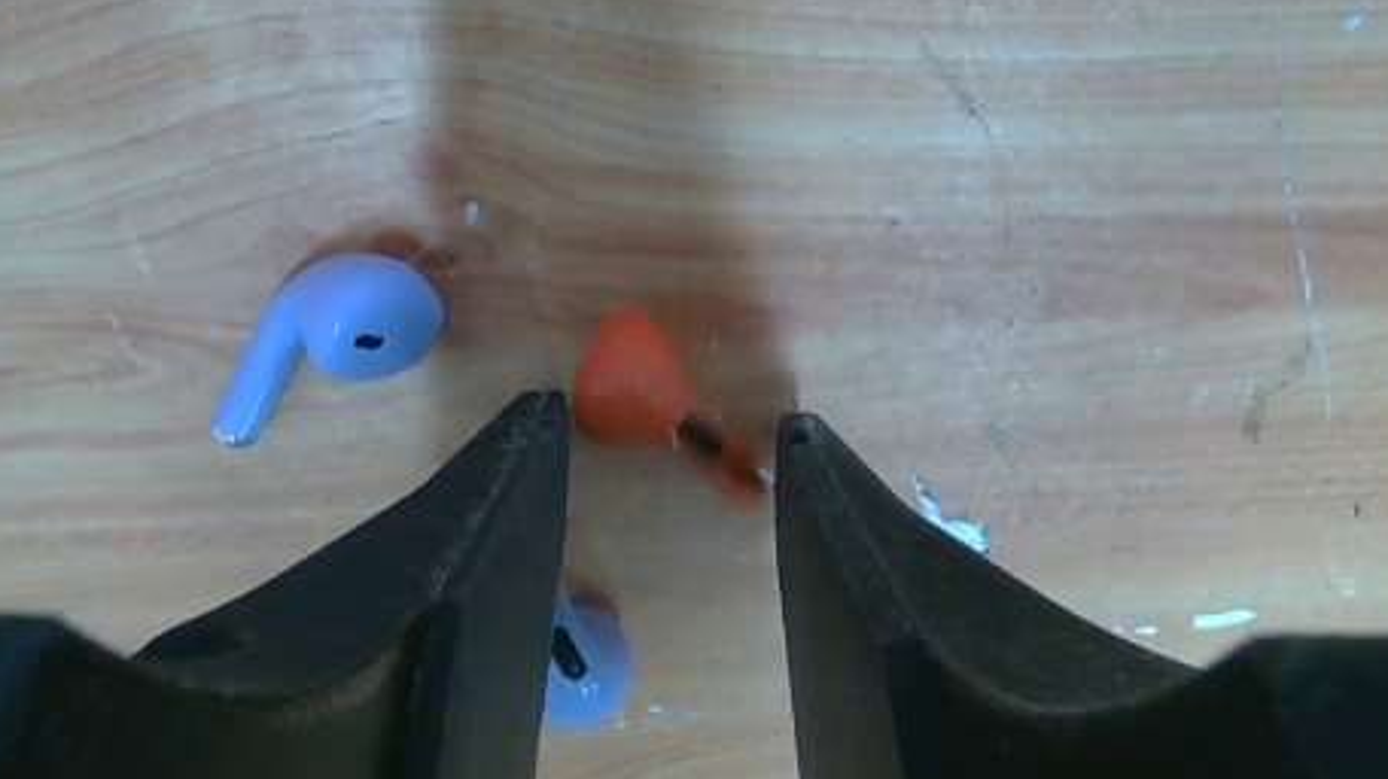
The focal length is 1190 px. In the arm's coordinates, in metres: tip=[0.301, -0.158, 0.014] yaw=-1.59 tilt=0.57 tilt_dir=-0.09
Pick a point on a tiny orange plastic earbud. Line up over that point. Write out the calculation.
Tiny orange plastic earbud: pixel (631, 381)
Going straight down, the gripper lands at: (660, 426)
Offset right in the image ≈ -0.004 m
Offset up in the image ≈ 0.007 m
Image right, in the arm's axes = (cos(yaw), sin(yaw)) = (cos(-1.59), sin(-1.59)) = (-0.019, -1.000)
Image up, in the arm's axes = (-sin(yaw), cos(yaw)) = (1.000, -0.019)
Move = offset right × image right + offset up × image up = -0.004 × (-0.019, -1.000) + 0.007 × (1.000, -0.019) = (0.007, 0.004) m
Goal = tip + move = (0.301, -0.158) + (0.007, 0.004) = (0.308, -0.154) m
Length of the move = √(0.007² + 0.004²) = 0.008 m
Lined up before the move (within 0.02 m)? 0.008 < 0.02, so yes
